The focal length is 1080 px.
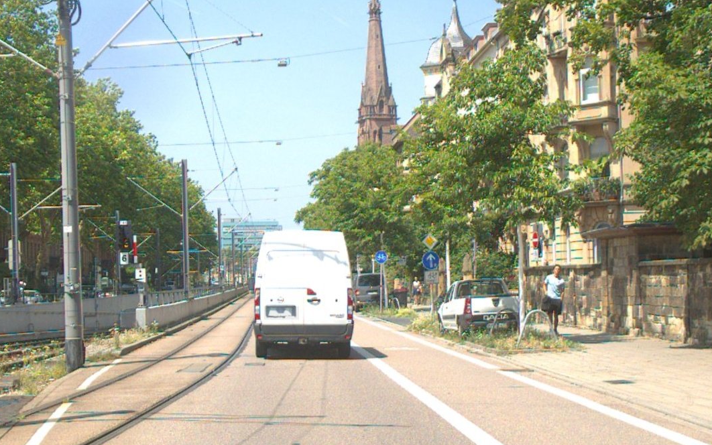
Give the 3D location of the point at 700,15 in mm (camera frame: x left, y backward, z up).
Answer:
(-6590, -21288, 3783)

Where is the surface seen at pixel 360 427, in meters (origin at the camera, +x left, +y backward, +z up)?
(-0.05, -11.43, -2.08)

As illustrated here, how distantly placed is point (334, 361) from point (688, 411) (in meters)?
9.70

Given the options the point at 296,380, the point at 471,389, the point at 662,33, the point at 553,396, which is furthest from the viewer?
the point at 662,33

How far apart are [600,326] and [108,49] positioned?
15852 mm

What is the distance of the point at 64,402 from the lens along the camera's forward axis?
14.1 metres

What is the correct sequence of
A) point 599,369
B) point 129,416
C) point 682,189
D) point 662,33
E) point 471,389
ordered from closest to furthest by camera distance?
point 129,416
point 471,389
point 599,369
point 682,189
point 662,33

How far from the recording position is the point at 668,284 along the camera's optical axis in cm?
2492

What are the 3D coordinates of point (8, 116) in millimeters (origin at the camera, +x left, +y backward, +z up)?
(20492, -63189, 5996)

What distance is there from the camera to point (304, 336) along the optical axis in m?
21.1

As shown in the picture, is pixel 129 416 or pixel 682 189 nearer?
pixel 129 416

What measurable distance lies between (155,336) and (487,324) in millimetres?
9911

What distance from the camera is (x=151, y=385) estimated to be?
16316 millimetres

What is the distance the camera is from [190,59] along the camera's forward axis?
2043 centimetres

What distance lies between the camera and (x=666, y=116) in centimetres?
2181

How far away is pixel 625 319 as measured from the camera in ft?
91.4

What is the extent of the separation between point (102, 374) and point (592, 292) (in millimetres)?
16202

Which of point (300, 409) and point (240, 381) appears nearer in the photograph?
point (300, 409)

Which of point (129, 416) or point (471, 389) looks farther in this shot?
point (471, 389)

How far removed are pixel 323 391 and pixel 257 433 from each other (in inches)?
180

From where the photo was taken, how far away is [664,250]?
2666 cm

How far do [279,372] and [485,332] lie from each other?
10207 millimetres

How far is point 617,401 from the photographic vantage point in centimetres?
1426
